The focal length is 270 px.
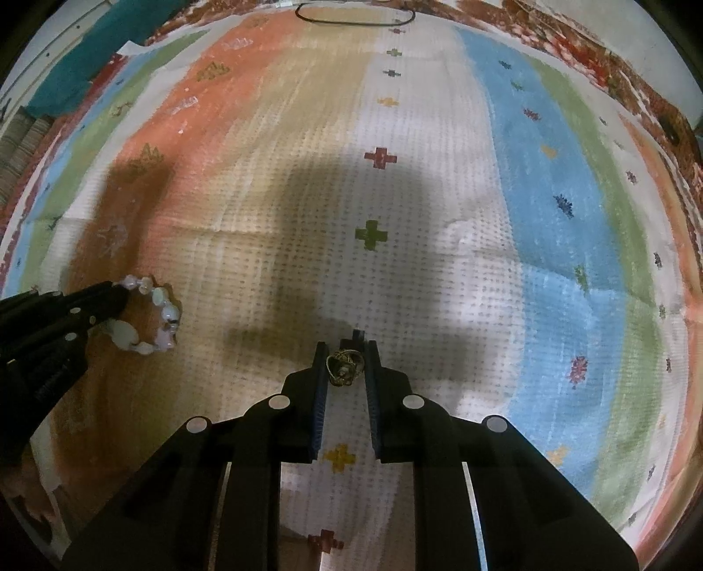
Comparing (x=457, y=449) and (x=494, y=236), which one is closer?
(x=457, y=449)

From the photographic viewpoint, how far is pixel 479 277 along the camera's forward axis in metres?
0.129

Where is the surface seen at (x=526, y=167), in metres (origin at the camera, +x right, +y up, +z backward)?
(0.131, 0.090, -0.156)

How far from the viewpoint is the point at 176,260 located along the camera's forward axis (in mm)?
138

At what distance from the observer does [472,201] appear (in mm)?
145

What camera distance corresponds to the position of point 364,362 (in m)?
0.113

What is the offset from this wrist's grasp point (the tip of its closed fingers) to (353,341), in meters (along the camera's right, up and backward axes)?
(0.000, 0.011, 0.003)

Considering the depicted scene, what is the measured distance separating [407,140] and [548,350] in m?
0.157

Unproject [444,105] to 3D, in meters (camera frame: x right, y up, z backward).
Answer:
(0.076, 0.146, -0.171)

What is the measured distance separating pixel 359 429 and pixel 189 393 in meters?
0.091

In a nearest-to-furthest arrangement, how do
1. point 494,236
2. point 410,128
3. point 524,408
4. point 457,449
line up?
point 457,449, point 524,408, point 494,236, point 410,128

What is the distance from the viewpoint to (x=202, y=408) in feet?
0.382

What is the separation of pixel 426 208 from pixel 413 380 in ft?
0.301

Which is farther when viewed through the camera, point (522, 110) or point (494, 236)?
point (522, 110)

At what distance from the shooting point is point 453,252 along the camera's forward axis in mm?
134

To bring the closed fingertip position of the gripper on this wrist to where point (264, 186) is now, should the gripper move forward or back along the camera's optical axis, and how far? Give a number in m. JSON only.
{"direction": "forward", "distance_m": 0.021}

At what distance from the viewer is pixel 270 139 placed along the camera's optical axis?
16.0 centimetres

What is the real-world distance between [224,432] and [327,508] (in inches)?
3.22

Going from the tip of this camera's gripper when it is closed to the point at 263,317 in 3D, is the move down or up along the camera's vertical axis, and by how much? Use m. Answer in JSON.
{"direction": "up", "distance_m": 0.022}

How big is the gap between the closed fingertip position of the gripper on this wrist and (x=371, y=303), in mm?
30

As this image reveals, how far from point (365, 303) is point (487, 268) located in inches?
2.66

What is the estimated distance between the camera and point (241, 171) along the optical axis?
15.4 cm

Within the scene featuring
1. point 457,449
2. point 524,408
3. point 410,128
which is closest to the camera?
point 457,449

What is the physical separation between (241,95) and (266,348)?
0.209 m

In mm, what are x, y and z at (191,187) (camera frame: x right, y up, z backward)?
(-108, 68, -151)

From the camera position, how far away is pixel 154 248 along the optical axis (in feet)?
0.456

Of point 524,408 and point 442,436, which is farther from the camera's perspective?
point 524,408
